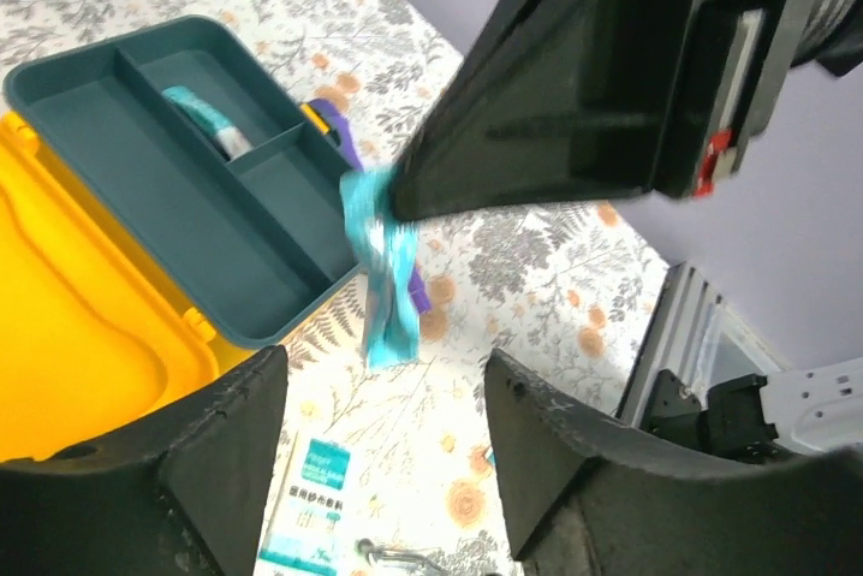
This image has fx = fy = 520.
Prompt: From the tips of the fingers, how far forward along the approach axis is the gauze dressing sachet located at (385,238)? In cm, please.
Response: That'd be 2.1cm.

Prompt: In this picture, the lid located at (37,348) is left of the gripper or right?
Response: left

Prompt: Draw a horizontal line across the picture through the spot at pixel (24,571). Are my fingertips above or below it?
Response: The fingertips appear above the spot at pixel (24,571) in the picture.

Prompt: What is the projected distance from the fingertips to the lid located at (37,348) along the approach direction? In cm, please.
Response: 7.5cm along the approach axis.

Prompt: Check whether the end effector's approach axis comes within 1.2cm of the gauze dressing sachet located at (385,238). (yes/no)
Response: No.

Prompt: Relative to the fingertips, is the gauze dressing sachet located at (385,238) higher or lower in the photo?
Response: The gauze dressing sachet located at (385,238) is higher in the photo.

